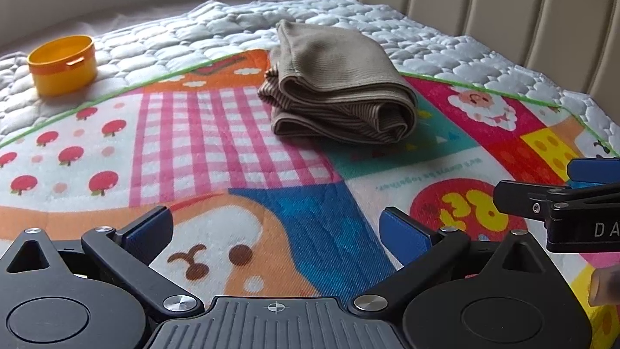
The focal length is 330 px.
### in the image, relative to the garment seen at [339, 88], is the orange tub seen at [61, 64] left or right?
left

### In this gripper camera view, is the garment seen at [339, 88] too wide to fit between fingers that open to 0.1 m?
Yes

